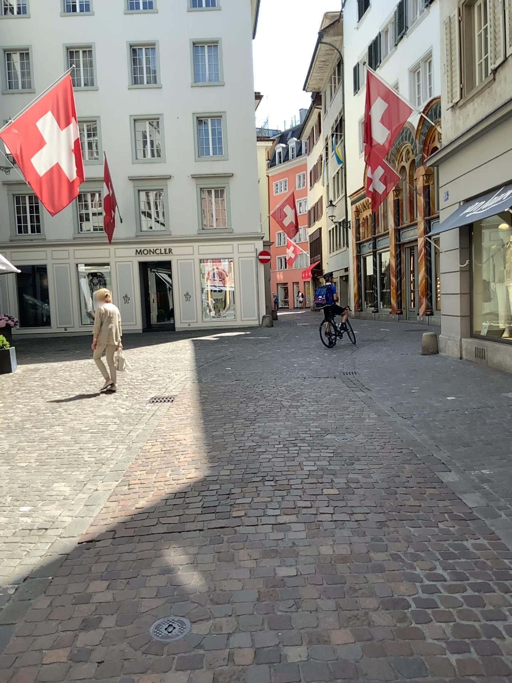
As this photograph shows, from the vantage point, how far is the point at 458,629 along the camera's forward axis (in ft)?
8.05

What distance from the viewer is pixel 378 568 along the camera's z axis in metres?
2.98

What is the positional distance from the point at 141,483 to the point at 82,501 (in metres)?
0.49

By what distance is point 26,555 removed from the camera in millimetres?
3324

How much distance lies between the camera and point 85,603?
110 inches

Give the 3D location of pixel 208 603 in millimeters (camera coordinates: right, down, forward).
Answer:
(-234, 1256, 2709)

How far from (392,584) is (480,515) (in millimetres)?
1140

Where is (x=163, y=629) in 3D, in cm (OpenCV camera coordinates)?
(-42, 129, 252)

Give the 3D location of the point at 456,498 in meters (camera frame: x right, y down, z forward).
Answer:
(1.38, 1.10, 3.94)

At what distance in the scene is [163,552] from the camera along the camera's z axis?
327cm

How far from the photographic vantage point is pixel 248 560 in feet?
10.2

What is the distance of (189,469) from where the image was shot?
4707 mm

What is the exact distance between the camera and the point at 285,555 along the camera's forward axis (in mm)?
3146

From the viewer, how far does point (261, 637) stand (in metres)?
2.42
